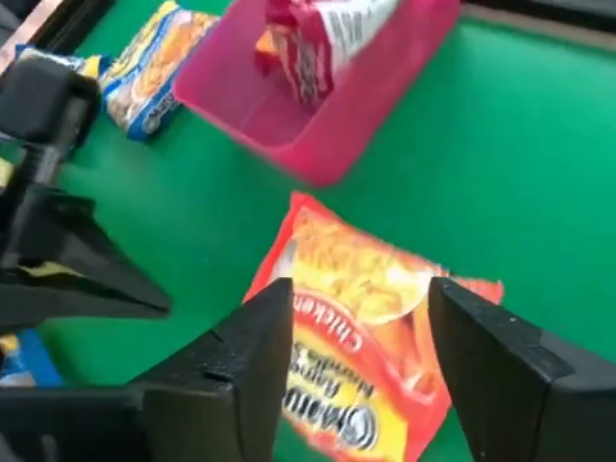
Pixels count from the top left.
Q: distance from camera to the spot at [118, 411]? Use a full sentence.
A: The range from the camera to the spot at [118, 411] is 36 millimeters.
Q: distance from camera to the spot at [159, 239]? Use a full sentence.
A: The range from the camera to the spot at [159, 239] is 337 millimeters.
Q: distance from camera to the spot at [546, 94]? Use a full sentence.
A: The range from the camera to the spot at [546, 94] is 243 millimeters.
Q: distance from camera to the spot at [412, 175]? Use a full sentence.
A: The range from the camera to the spot at [412, 175] is 262 millimeters.
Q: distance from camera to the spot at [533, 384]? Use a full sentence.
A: The range from the camera to the spot at [533, 384] is 59 millimeters.
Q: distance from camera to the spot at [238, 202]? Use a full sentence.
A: The range from the camera to the spot at [238, 202] is 316 millimeters.
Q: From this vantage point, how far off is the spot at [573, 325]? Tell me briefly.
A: The scene depth at the spot at [573, 325] is 196 millimeters.
